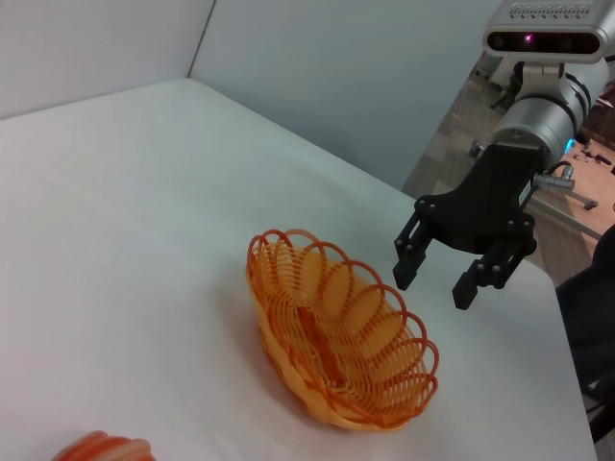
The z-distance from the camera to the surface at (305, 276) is 46 cm.
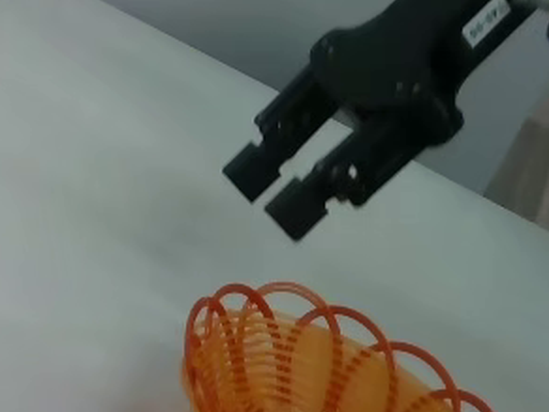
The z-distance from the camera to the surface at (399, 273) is 64 cm.
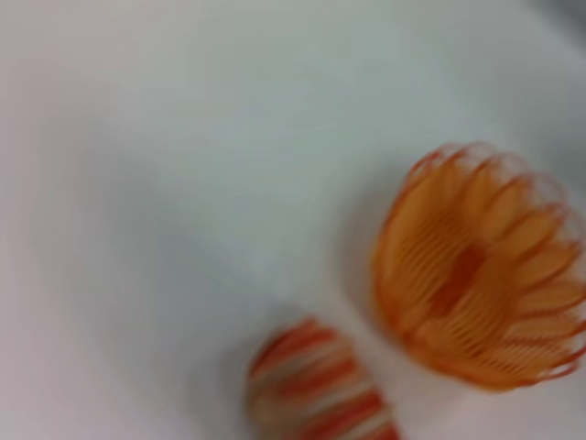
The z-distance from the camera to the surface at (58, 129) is 29 cm.
